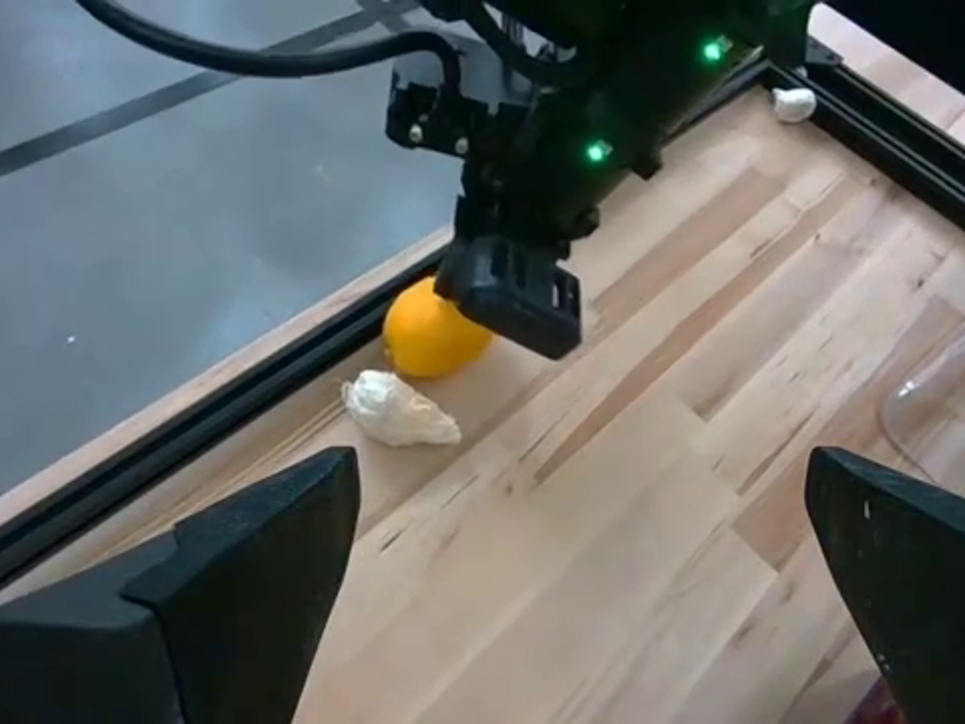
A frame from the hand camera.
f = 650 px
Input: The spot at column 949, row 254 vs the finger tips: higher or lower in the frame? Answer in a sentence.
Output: In the frame, the spot at column 949, row 254 appears higher than the finger tips.
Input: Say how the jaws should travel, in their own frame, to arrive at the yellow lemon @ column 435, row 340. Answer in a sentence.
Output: It's 0.067 metres to the left, 0.059 metres down and 0.265 metres forward.
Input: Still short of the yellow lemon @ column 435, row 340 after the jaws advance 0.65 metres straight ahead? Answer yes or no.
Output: no
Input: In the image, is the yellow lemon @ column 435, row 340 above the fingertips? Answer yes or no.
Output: Yes.
